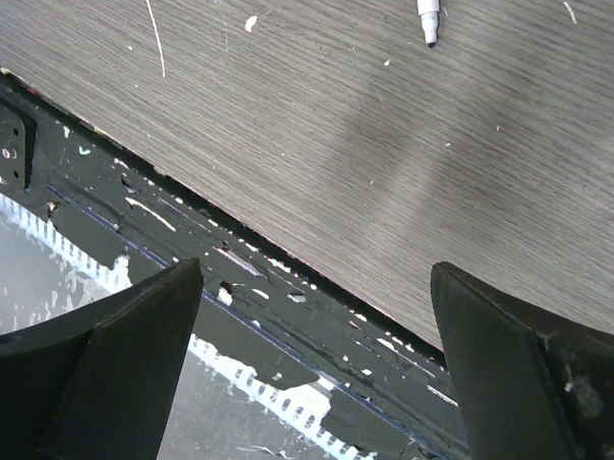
**Would the gripper still be short of the white pen at 424,2 after advancing 52mm in the direction it points?**
Yes.

**Where does the white pen at 424,2 sit, left or right, with respect to the gripper?**
Right.

